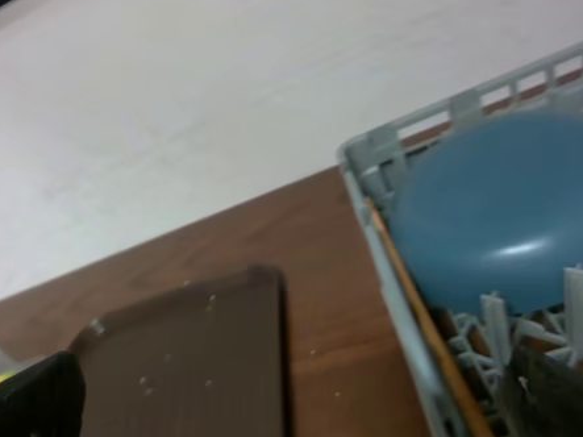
> How far from the camera would you say the thin wooden stick is?
A: 0.139 m
B: 0.240 m
C: 0.047 m
D: 0.081 m
B
> Should the arm shift up or down, in the image from its camera, to be aimed at the thin wooden stick?
A: down
B: up
A
> Distance from the end of the fingers to the brown serving tray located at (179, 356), please.
A: 0.415 m
B: 0.900 m
A
> what's the side-to-side gap from the fingers to the thin wooden stick
A: 0.105 m to the right
B: 0.105 m to the left
A
